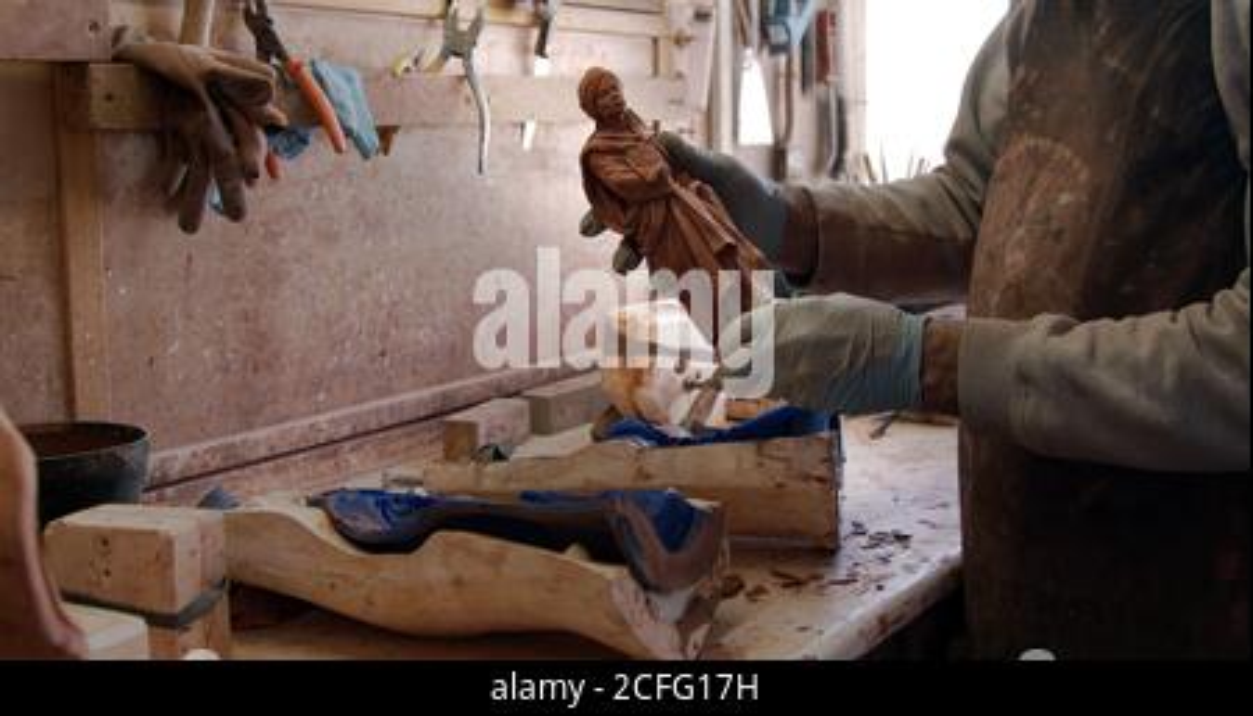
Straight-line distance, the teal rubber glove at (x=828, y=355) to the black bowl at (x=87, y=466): 0.66 m.
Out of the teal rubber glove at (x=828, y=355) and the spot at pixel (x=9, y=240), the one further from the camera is the spot at pixel (x=9, y=240).
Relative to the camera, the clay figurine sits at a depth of 2.09 m.
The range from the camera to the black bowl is 1.96 m.
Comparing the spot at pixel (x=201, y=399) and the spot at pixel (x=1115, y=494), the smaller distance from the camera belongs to the spot at pixel (x=1115, y=494).
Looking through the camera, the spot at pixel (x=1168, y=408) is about 1.69 m away.
